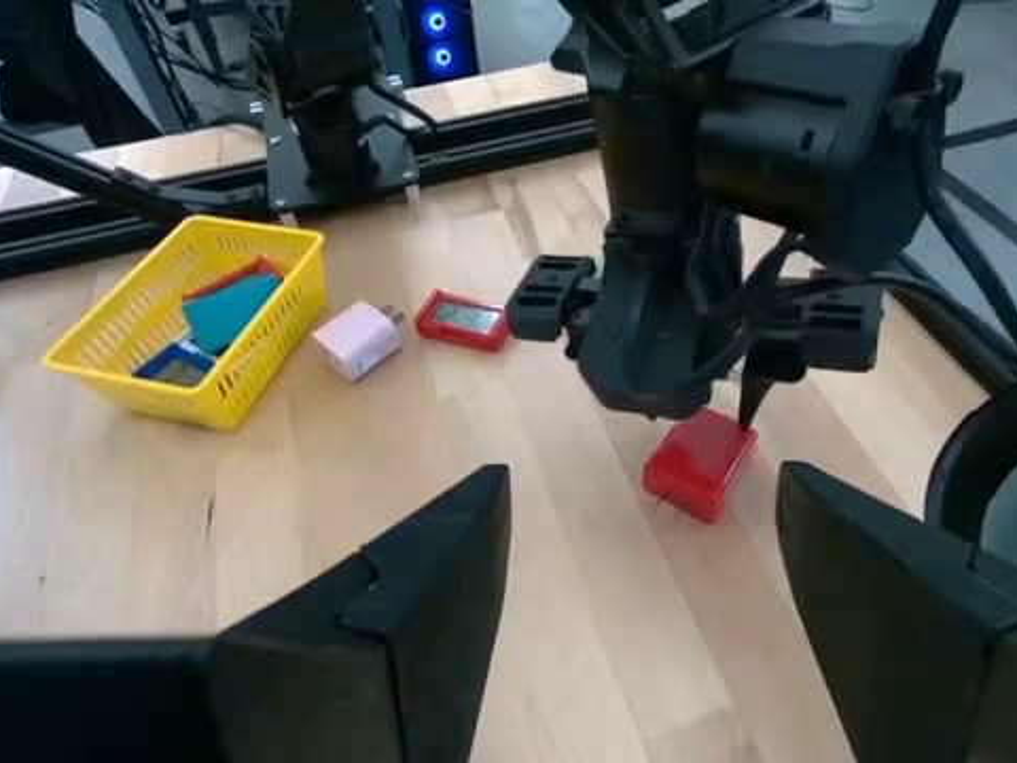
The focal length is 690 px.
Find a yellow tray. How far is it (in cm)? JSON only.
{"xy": [130, 325], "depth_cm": 45.8}
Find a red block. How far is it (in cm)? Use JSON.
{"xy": [696, 463], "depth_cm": 38.3}
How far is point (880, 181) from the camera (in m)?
0.216
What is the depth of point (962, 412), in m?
0.431
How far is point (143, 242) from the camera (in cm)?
56.3
